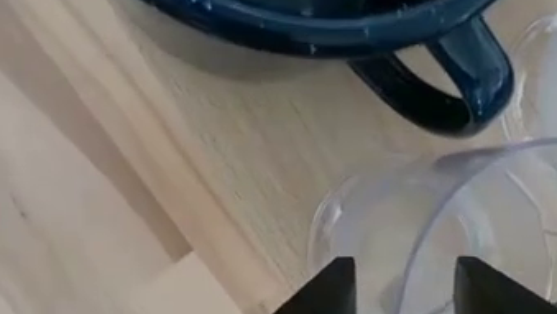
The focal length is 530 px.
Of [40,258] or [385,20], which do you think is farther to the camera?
[40,258]

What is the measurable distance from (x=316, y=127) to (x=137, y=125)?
102 mm

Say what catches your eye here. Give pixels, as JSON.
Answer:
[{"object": "glass", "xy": [547, 239]}]

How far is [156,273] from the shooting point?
0.31 metres

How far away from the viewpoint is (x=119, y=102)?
0.31 m

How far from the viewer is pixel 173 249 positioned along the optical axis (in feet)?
1.03

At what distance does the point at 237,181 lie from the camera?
32.0 cm

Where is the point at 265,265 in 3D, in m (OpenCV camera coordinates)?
(-0.007, 0.065, 0.323)

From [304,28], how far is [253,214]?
0.24 m

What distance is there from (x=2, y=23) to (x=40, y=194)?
8.9 centimetres

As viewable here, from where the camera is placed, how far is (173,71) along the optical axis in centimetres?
31.4

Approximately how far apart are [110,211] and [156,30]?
0.10 metres

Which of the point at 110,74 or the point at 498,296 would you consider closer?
the point at 498,296

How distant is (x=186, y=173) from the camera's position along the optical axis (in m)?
0.32

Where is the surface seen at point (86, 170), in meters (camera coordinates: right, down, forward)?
(-0.101, 0.008, 0.307)

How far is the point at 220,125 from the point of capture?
1.046 ft

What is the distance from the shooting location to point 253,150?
32.2 cm
